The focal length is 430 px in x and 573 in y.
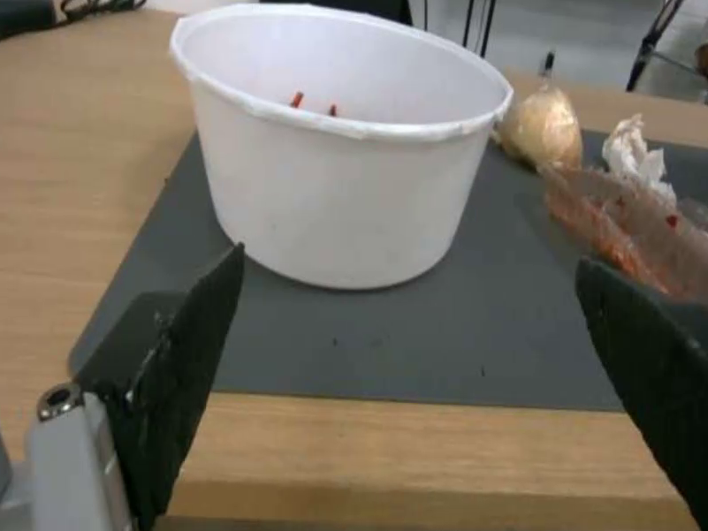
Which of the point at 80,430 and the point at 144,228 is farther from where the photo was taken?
the point at 144,228

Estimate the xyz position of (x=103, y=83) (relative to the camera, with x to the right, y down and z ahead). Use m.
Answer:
(-0.261, -0.143, 0.461)

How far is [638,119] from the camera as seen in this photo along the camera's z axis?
1.557 ft

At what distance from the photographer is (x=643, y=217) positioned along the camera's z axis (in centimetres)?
35.8

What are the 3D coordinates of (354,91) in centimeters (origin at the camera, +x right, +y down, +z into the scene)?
(0.1, -11.8, 39.2)

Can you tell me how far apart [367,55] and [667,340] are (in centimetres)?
34.2

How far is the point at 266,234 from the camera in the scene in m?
0.255

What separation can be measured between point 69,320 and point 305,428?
13.6cm

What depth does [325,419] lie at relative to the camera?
210mm

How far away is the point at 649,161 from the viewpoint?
1.474 ft

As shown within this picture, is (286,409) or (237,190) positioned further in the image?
(237,190)

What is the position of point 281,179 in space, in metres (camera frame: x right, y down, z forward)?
(-0.038, -0.034, 0.228)

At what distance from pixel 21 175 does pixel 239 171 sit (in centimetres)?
19.6

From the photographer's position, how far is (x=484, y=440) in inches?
8.31

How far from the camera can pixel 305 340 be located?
0.791 feet

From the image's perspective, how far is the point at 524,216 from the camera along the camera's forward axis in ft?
1.226

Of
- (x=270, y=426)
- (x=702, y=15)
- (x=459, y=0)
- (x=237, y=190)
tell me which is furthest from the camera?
(x=459, y=0)

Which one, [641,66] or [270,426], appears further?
[641,66]

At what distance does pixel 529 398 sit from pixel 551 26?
128.43 inches

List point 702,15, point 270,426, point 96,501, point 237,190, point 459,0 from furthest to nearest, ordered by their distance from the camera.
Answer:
point 459,0
point 702,15
point 237,190
point 270,426
point 96,501

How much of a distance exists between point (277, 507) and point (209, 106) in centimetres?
15.5

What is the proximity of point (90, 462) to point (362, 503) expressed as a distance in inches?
5.70

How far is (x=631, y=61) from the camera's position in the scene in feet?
9.888
